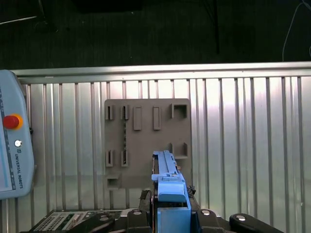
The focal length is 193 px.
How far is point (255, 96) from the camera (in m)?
0.47
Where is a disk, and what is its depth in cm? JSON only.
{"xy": [167, 182], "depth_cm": 13.6}
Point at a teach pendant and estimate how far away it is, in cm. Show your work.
Position in the image: (12, 146)
Opposite edges: (17, 77), (17, 197)
Size in pixels = 197 - 77 = 120 px
Physical size ≈ 27.7 cm
Depth = focal length * physical size / size in pixels = 193 * 27.7 / 120 = 44.6 cm
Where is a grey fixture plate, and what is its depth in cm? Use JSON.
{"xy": [146, 141], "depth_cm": 46.3}
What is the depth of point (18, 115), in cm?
43.1
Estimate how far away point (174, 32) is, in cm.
129.4
